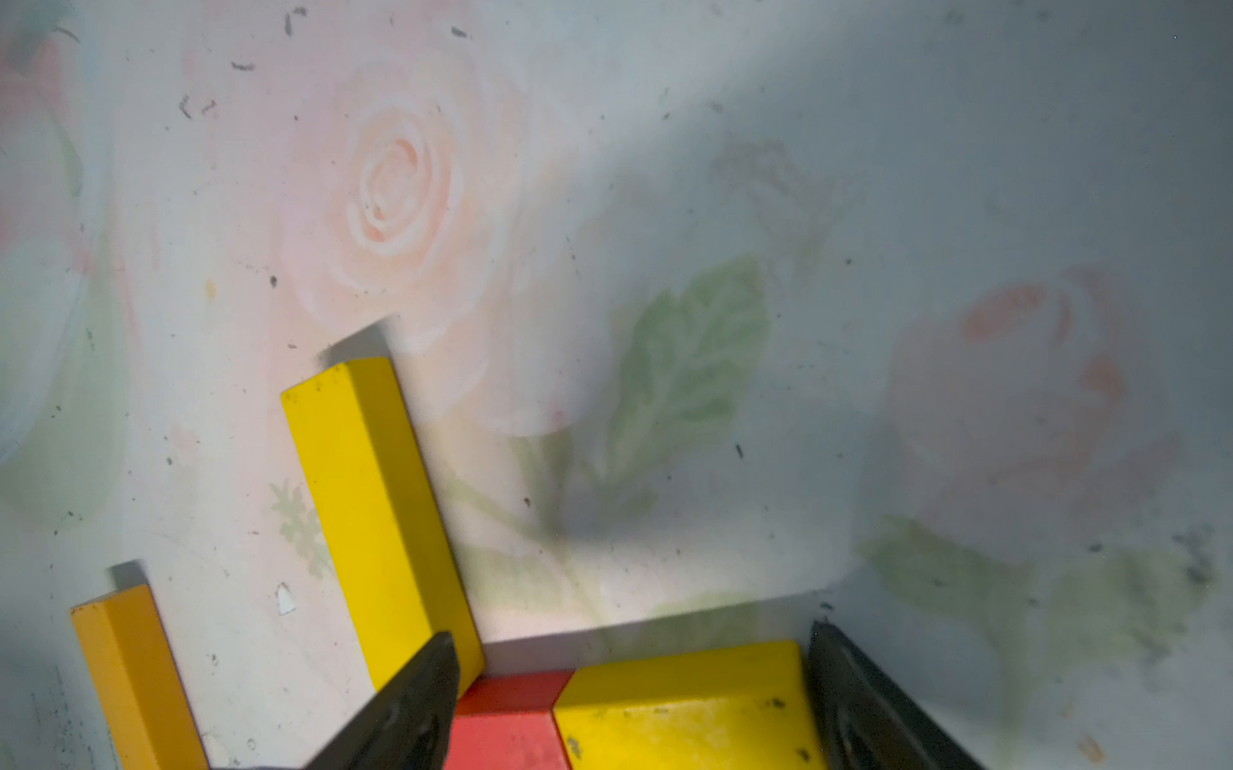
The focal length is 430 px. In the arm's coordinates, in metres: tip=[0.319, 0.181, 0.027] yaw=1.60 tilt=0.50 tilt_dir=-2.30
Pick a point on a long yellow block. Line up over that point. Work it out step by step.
Long yellow block: pixel (700, 710)
Where the gripper would land: (643, 602)
Offset right in the image ~ 0.018 m
Offset up in the image ~ -0.011 m
Image right, in the arm's axes = (cos(yaw), sin(yaw)) = (cos(1.60), sin(1.60)) = (-0.029, 1.000)
Image up, in the arm's axes = (-sin(yaw), cos(yaw)) = (-1.000, -0.029)
Move = offset right * image right + offset up * image up = 0.018 * (-0.029, 1.000) + (-0.011) * (-1.000, -0.029) = (0.010, 0.018) m
Goal = tip + move = (0.319, 0.181) + (0.010, 0.018) = (0.329, 0.199) m
Distance to move = sqrt(0.010**2 + 0.018**2) = 0.021 m
Lined up before moving (within 0.02 m)? 0.021 >= 0.02, so no
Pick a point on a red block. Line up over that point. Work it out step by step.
Red block: pixel (503, 733)
Where the gripper would land: (643, 602)
Offset right in the image ~ -0.031 m
Offset up in the image ~ -0.031 m
Image right, in the arm's axes = (cos(yaw), sin(yaw)) = (cos(1.60), sin(1.60)) = (-0.029, 1.000)
Image up, in the arm's axes = (-sin(yaw), cos(yaw)) = (-1.000, -0.029)
Move = offset right * image right + offset up * image up = -0.031 * (-0.029, 1.000) + (-0.031) * (-1.000, -0.029) = (0.032, -0.030) m
Goal = tip + move = (0.319, 0.181) + (0.032, -0.030) = (0.351, 0.151) m
Distance to move = sqrt(0.032**2 + (-0.030)**2) = 0.044 m
Lined up before moving (within 0.02 m)? 0.044 >= 0.02, so no
